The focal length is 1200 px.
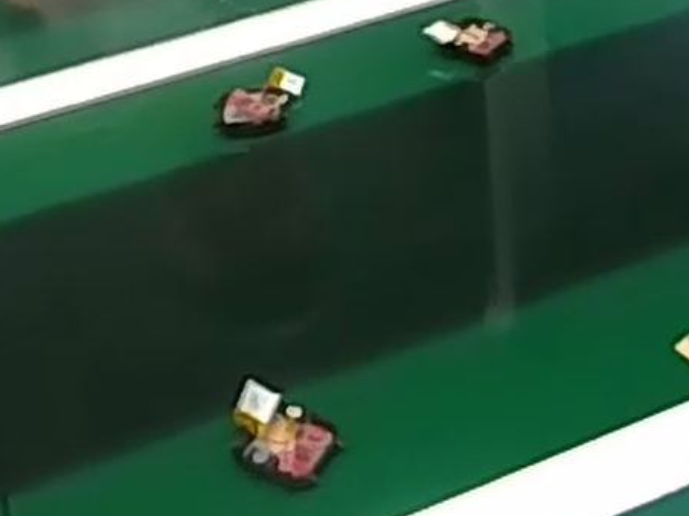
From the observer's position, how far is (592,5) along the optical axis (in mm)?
876

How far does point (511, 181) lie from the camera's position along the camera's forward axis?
99.2 centimetres

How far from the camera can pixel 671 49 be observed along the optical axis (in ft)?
2.899

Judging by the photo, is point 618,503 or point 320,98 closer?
point 618,503

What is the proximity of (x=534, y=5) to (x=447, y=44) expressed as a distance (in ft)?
0.406

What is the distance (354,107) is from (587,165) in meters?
0.264

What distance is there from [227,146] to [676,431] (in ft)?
1.142

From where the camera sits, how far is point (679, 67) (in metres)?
0.888

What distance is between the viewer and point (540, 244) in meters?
1.011

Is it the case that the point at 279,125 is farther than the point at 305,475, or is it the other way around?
the point at 279,125

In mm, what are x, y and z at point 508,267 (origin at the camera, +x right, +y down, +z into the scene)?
(142, 8, 1038)

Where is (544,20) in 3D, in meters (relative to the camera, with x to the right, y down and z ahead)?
(0.150, -0.179, 0.883)

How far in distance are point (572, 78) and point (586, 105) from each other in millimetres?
25

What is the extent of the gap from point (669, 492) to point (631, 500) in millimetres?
17

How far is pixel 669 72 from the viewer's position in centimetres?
89.3

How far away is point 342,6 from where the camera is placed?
84.4 cm

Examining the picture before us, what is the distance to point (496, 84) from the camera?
947mm

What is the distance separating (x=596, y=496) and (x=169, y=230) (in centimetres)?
73.5

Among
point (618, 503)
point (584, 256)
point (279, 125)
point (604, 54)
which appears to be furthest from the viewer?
point (584, 256)

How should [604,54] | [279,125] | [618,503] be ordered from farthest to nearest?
[604,54]
[279,125]
[618,503]

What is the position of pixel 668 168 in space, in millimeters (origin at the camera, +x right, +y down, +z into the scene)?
(257, -71, 931)

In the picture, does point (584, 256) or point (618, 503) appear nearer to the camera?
point (618, 503)

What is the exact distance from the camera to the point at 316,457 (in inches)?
22.43
